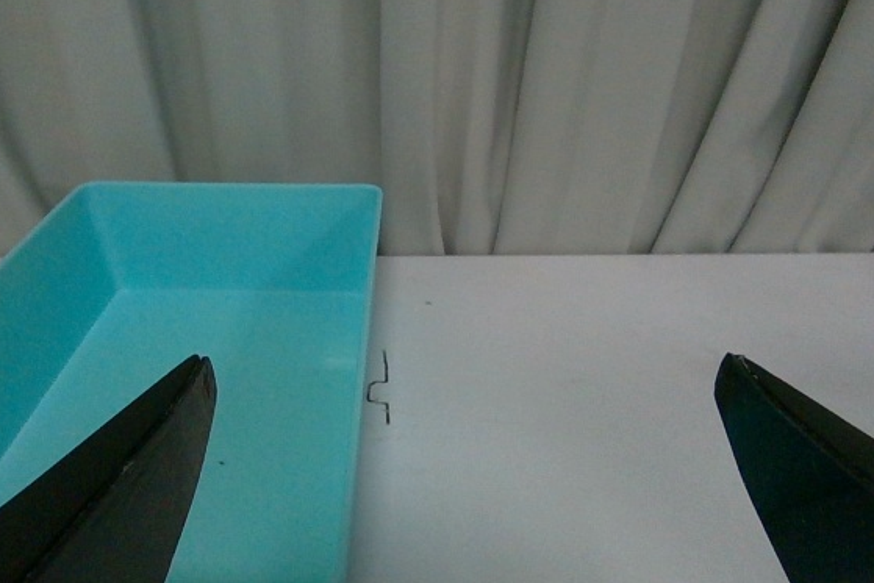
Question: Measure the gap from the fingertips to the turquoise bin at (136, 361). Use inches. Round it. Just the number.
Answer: 17

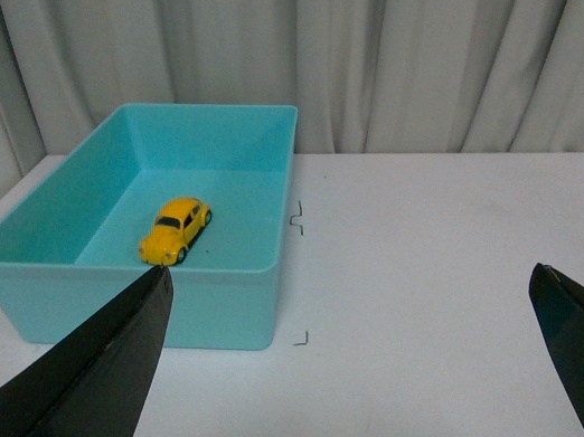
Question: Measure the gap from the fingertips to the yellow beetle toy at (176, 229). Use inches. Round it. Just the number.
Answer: 15

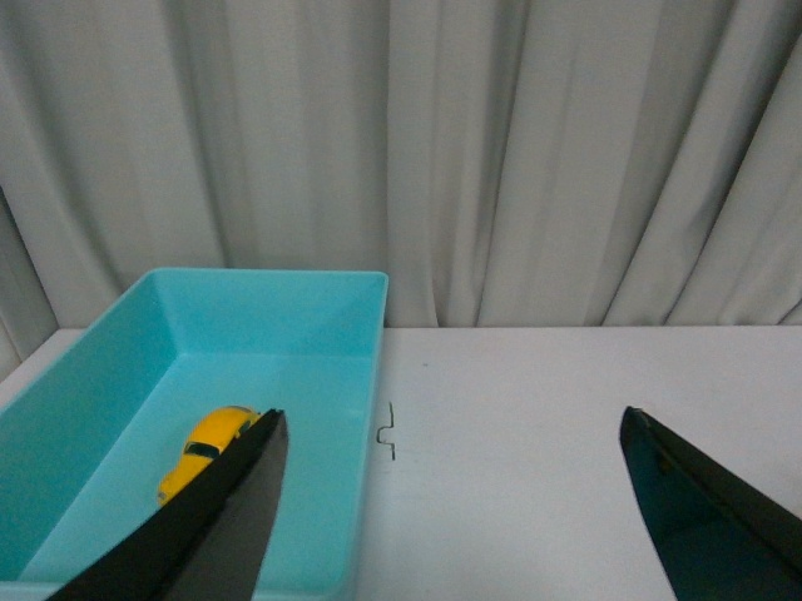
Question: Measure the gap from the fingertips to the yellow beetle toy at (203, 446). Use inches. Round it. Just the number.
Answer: 13

